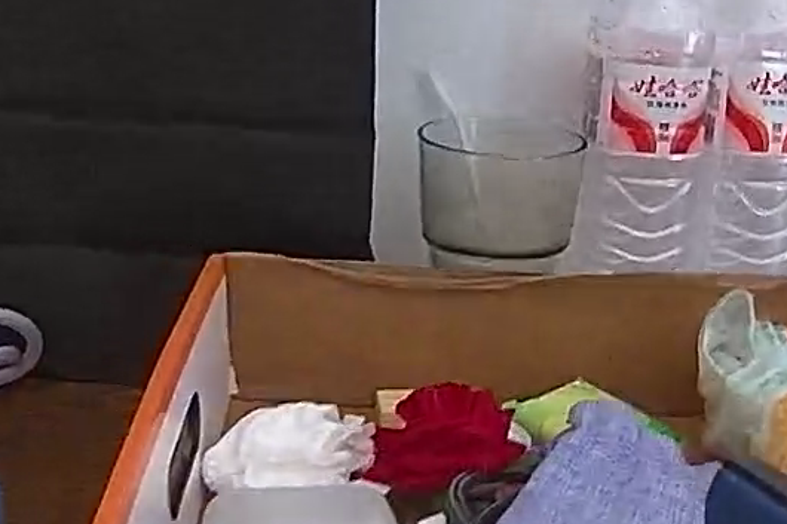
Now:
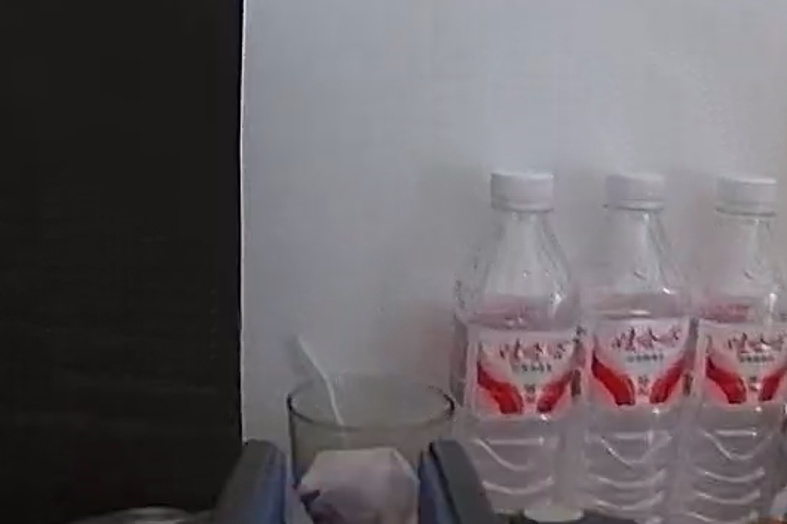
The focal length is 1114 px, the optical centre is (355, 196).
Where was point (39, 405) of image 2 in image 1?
[170, 116]
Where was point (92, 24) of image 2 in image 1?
out of view
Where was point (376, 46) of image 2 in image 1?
out of view
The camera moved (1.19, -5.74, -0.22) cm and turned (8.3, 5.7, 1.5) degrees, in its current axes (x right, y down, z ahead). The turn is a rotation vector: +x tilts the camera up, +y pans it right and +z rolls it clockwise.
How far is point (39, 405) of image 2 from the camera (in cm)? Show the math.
Same point in image 1: (170, 116)
Lens distortion: too large to triangulate
Depth by eye ~ 48.5 cm
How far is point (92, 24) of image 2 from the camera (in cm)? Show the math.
Same point in image 1: out of view, so can't triangulate
Depth by eye ~ 46.6 cm
